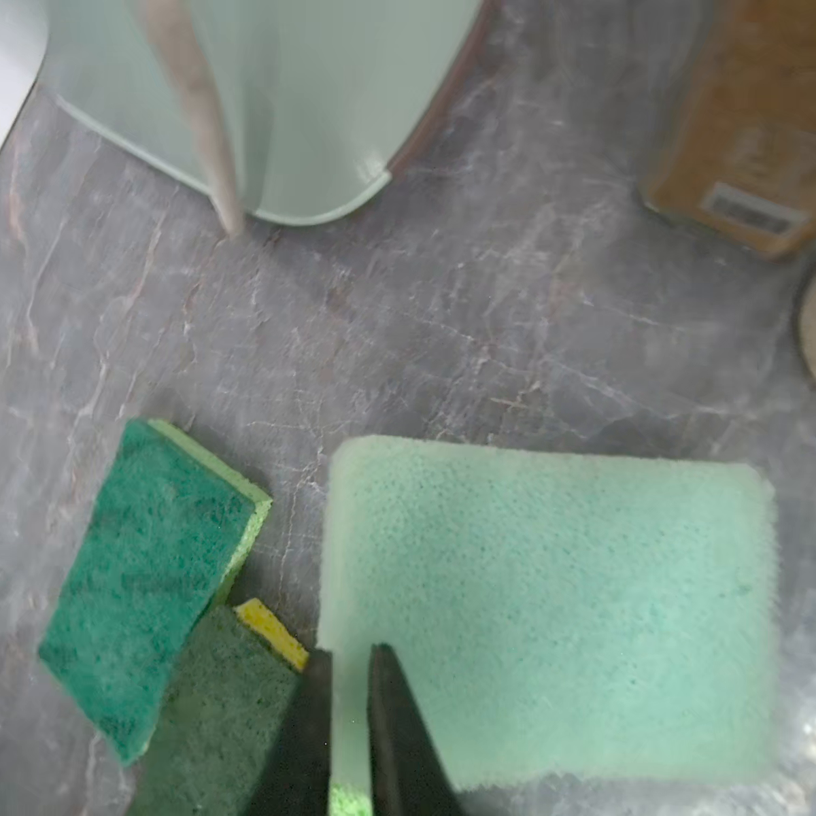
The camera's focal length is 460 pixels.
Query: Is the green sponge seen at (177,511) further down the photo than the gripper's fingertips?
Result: No
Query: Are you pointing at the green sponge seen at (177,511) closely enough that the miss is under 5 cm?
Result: No
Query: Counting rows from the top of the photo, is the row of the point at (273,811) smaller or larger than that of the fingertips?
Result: Larger
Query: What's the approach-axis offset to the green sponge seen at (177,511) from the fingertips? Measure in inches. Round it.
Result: 4 in
